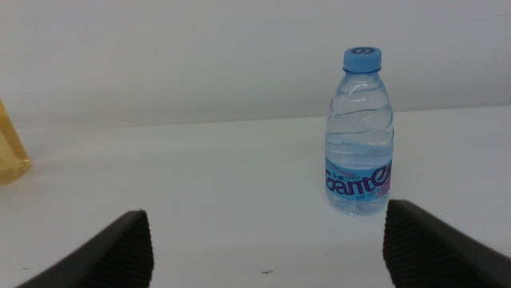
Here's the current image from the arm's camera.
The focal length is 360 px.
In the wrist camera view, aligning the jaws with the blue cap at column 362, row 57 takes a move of 8.4 cm right and 3.7 cm up.
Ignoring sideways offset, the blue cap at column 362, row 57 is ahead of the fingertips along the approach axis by 21.2 cm.
